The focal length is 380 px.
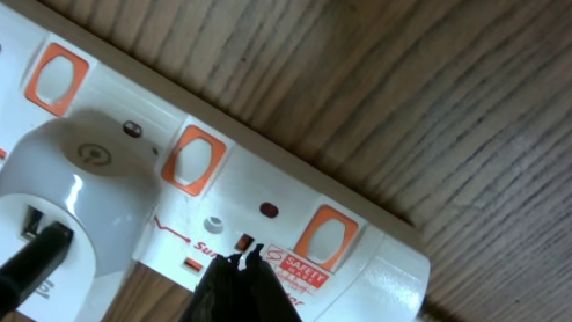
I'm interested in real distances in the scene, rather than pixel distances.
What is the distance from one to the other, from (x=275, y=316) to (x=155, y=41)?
4.32 inches

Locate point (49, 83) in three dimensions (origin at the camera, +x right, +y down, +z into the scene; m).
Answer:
(-0.081, -0.026, 0.119)

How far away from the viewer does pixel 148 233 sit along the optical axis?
0.137 metres

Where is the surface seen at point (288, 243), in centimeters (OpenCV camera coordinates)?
(0.1, 3.0, 13.8)

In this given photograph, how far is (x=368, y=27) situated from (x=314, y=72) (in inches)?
0.93

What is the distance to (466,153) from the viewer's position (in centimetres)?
14.4

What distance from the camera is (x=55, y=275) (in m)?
0.108

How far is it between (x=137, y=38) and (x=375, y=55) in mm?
87

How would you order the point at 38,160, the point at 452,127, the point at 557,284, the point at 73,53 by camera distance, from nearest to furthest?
the point at 38,160, the point at 73,53, the point at 452,127, the point at 557,284

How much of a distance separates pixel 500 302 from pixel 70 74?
0.639 ft

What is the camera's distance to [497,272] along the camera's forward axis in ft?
0.546

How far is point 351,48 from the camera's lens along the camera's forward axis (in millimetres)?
131

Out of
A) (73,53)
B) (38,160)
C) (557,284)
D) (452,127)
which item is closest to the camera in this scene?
(38,160)

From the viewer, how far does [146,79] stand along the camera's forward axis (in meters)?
0.128

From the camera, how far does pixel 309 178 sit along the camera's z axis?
0.457 ft

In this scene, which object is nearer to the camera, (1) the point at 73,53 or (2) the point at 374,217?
(1) the point at 73,53

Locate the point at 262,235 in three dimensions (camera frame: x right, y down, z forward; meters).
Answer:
(-0.009, 0.027, 0.137)

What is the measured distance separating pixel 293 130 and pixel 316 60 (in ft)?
0.092

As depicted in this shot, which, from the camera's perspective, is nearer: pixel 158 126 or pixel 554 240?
pixel 158 126

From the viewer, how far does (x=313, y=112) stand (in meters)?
0.142

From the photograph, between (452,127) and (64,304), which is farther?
(452,127)

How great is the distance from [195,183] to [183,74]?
0.139 ft

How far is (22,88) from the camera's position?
4.69 inches
